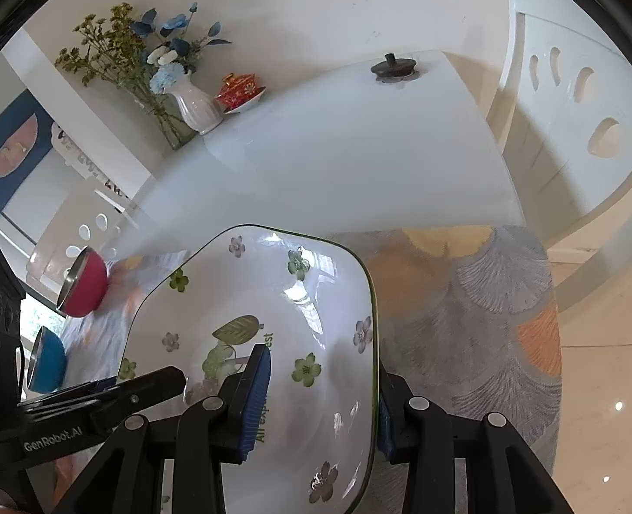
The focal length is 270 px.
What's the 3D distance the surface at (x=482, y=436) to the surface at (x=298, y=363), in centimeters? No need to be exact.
approx 9cm
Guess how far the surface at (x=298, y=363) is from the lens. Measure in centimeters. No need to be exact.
I'd estimate 12cm.
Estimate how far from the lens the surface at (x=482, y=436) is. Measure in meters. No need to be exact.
Its depth is about 0.05m.
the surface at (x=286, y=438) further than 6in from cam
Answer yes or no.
No
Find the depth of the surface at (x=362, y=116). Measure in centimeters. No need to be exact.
Depth: 28cm.
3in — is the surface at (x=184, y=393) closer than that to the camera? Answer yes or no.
No
